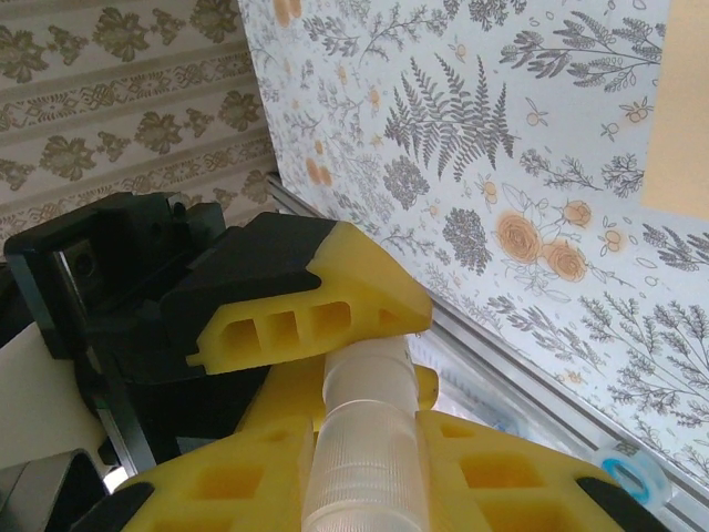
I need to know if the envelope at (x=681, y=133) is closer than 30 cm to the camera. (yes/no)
Yes
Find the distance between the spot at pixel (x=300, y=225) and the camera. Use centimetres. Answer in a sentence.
The distance between the lens and the spot at pixel (x=300, y=225) is 13.6 cm.
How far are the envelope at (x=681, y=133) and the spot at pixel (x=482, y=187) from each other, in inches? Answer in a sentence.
From the envelope at (x=681, y=133) to the spot at pixel (x=482, y=187) it is 5.7 in.
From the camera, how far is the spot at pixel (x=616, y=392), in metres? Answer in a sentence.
The spot at pixel (x=616, y=392) sits 0.303 m from the camera.
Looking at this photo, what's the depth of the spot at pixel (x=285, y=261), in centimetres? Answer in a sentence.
The depth of the spot at pixel (x=285, y=261) is 11.2 cm.
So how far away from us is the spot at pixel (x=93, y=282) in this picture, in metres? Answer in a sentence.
The spot at pixel (x=93, y=282) is at a depth of 0.115 m.
